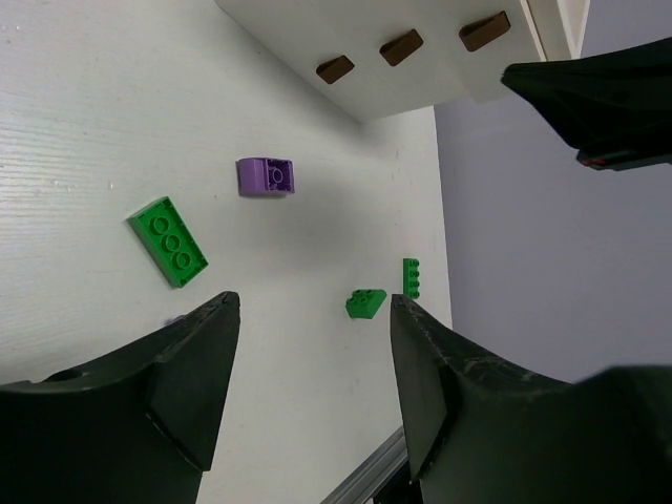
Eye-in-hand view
Input: How far ahead, along the approach direction, is the green lego at (158, 225) from the gripper fingers, in cm? Leave out the unit.
Output: 12.9
Input: What is the distance between the camera and the purple brick, in cm? Leave out the unit.
Output: 37.7
Input: In this wrist-cam shot, is the green lego at (158, 225) on the left or the right side of the fingers?
Output: left
Input: Relative to my fingertips, how far to the side is the purple brick, in cm? Leave out the unit. Use signs: + is left.
Output: 5.6
